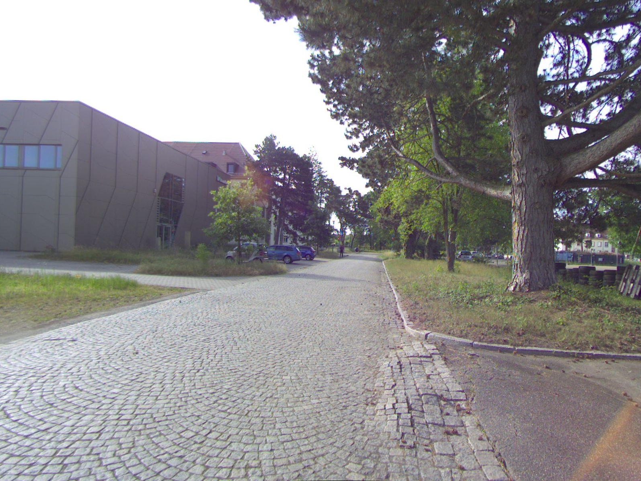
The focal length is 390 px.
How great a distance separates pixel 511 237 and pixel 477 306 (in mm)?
2755

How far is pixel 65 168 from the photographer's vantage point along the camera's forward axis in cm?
2766

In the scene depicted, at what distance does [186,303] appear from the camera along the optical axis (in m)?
9.21

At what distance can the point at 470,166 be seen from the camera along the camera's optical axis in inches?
743

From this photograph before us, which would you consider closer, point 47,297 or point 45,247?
point 47,297

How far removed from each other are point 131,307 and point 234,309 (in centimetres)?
210

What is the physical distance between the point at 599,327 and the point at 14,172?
111ft

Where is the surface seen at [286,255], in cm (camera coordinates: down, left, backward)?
(117, 279, -3317)

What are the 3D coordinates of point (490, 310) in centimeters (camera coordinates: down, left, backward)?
(121, -306, -694)

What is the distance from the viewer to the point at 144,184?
3567 centimetres

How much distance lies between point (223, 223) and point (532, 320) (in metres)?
18.6

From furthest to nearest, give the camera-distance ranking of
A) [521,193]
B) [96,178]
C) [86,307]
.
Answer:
[96,178], [521,193], [86,307]

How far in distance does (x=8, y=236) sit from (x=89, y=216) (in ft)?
16.6

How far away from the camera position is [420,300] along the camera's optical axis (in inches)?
377

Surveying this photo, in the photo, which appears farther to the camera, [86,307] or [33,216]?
[33,216]

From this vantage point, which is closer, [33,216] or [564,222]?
[564,222]

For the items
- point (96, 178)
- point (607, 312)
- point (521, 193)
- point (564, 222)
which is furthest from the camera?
point (96, 178)

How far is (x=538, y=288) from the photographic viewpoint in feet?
28.4

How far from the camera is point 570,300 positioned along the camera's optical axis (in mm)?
7998

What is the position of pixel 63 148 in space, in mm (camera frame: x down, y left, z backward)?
(-5942, 17210, -27624)

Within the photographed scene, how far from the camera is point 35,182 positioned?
91.2ft

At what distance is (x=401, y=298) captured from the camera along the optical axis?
35.3 ft

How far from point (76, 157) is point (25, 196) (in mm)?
4338
